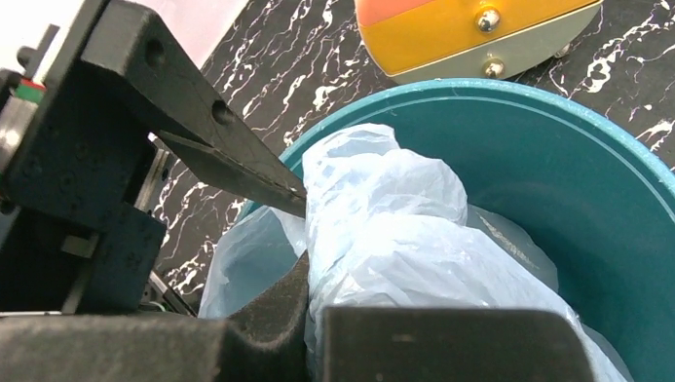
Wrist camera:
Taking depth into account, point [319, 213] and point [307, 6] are 64.8 centimeters apart.
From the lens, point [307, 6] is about 68.4 centimeters away.
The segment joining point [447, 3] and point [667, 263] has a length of 28.0 centimeters.
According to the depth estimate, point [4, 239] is 11.1 centimeters from the camera.
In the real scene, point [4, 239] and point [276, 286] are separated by 7.4 centimeters, point to point.
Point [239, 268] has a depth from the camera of 23.9 centimeters.
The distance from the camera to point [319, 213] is 11.3 centimeters.
